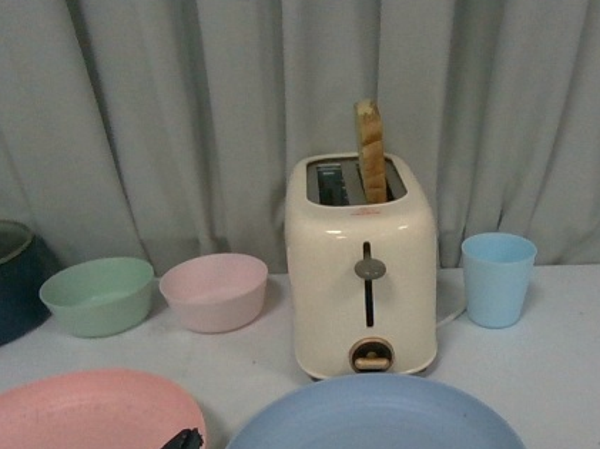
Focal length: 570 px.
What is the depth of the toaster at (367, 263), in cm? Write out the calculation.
Actual span ≈ 12.4 cm
Opposite edges: (289, 268), (436, 259)
Span in pixels = sqrt((436 - 289)^2 + (268 - 259)^2) = 147 px
Depth = focal length * actual span / span in pixels = 570 * 12.4 / 147 = 48.1 cm
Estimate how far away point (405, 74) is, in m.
0.563
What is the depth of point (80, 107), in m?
0.579
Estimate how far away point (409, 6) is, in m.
0.527
